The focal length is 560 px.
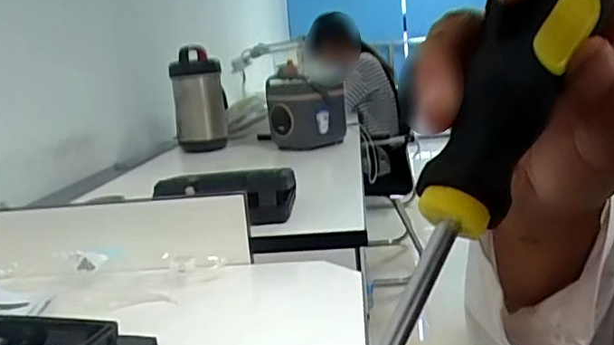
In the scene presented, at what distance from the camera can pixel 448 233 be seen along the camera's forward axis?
0.133 meters

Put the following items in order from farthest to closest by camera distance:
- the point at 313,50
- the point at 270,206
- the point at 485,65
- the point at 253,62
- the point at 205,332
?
the point at 253,62 > the point at 313,50 > the point at 270,206 > the point at 205,332 > the point at 485,65

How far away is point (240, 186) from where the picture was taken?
2.868 ft

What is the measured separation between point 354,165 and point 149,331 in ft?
3.386

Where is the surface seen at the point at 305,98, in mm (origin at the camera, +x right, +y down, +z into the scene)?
(-5, -208, 1579)

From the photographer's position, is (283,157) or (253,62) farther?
(253,62)

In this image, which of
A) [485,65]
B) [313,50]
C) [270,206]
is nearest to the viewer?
[485,65]

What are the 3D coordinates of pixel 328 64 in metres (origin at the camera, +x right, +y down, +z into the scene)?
(0.078, -0.388, 2.027)

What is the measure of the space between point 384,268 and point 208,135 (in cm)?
103.1

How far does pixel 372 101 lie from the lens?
2.289 metres

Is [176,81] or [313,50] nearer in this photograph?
[176,81]

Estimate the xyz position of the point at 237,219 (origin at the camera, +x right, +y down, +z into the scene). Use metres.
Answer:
(-0.095, 0.064, 0.770)

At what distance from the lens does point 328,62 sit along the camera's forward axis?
203.9 cm

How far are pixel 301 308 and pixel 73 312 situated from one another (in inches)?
11.03

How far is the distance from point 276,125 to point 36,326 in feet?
3.552

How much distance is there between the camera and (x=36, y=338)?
0.510 meters

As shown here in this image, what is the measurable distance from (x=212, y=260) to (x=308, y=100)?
0.954 metres

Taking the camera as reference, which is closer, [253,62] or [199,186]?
[199,186]

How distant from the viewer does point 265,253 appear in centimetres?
81.3

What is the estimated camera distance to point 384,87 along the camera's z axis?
2.464 metres

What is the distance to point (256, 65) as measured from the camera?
82.10 inches

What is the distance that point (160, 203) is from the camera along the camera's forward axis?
0.735 m

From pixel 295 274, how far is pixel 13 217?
15.07 inches
